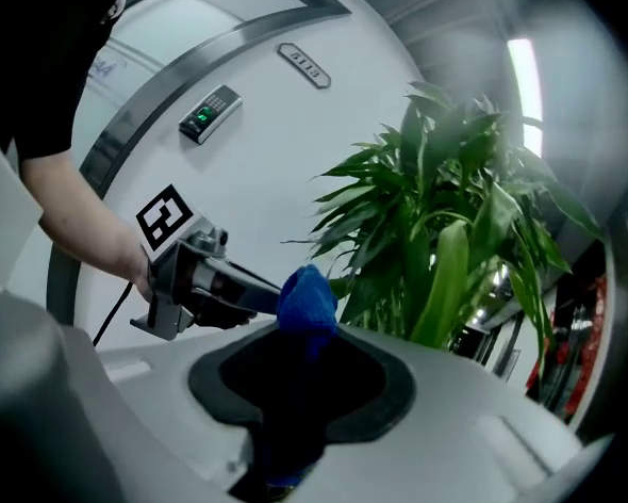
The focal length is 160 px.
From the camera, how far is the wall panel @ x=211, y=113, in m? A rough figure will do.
Around 0.30m.

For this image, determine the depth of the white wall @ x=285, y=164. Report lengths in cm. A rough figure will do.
Around 47cm.

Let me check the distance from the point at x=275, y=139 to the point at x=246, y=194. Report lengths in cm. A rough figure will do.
Around 20cm.

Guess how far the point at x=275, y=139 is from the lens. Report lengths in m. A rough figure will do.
Around 0.43m.

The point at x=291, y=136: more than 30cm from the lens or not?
Yep.

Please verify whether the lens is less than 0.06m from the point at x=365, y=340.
Nope.

